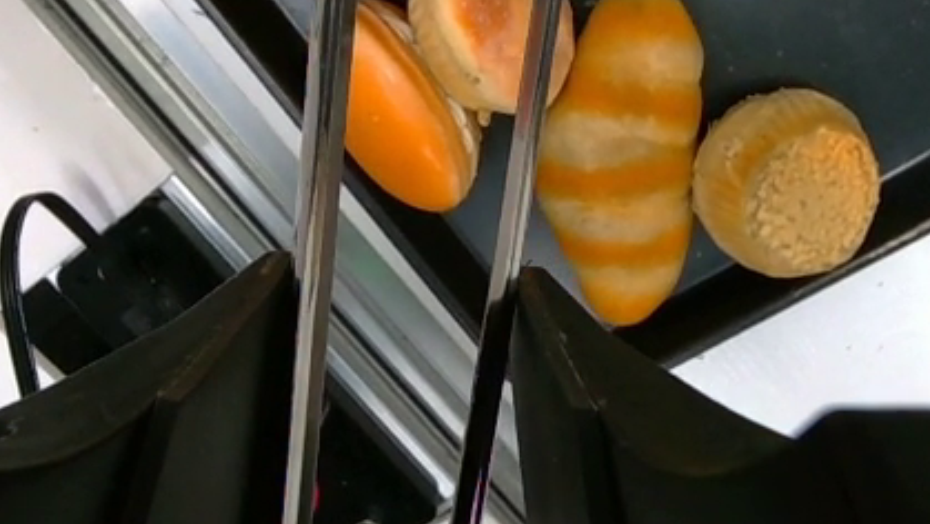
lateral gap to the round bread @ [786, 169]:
12.2 cm to the right
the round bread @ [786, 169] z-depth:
28.9 cm
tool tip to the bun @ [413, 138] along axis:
11.8 cm
